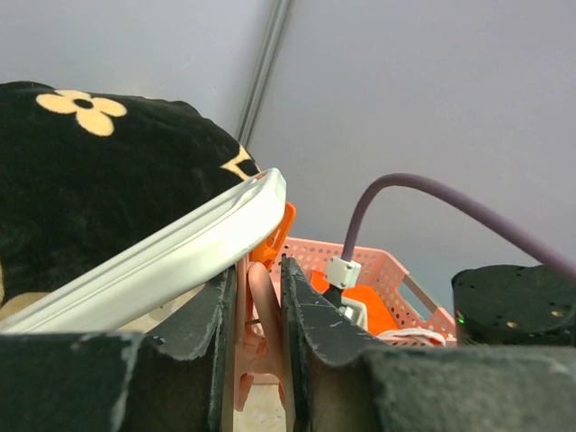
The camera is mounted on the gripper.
**What's farther from the viewpoint: the spot at (570, 133) or the spot at (158, 51)?**
The spot at (158, 51), it's more distant.

**depth of the spot at (98, 114)
A rough figure will do.**
43 cm.

**Looking at this photo, what's the depth of the spot at (84, 166)? A rough figure will do.**
The depth is 37 cm.

**Of the spot at (314, 189) and the spot at (499, 321), which lies nearer to the camera?**
The closer one is the spot at (499, 321).

**Is the spot at (501, 132) more than 50 cm from where the picture was taken? (Y/N)**
Y.

